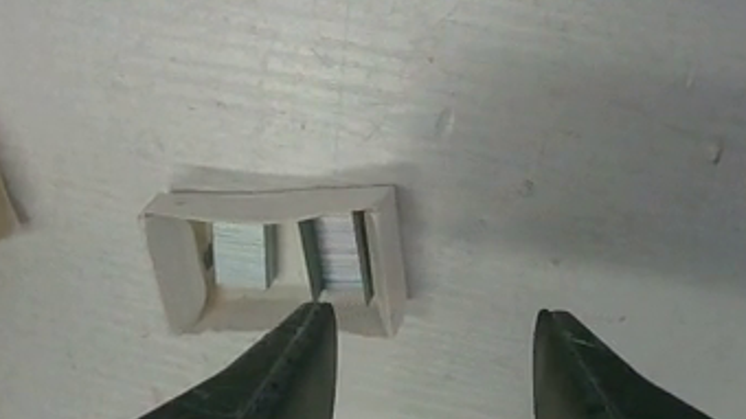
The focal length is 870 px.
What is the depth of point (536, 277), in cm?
18.7
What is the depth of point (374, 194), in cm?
18.1
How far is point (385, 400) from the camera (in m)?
0.208
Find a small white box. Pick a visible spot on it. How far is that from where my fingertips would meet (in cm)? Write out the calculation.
Where the fingertips would meet: pixel (432, 327), depth ≈ 14.9 cm
Small white box: pixel (178, 220), depth ≈ 18.9 cm
Forward = object depth - fingertip depth = 18.9 - 14.9 = 4.0 cm
Right of the fingertips ≈ -5.6 cm
Down from the fingertips ≈ -1.8 cm
Straight-line distance = √(forward² + right² + down²) = √(4.0² + (-5.6)² + (-1.8)²) = 7.1 cm
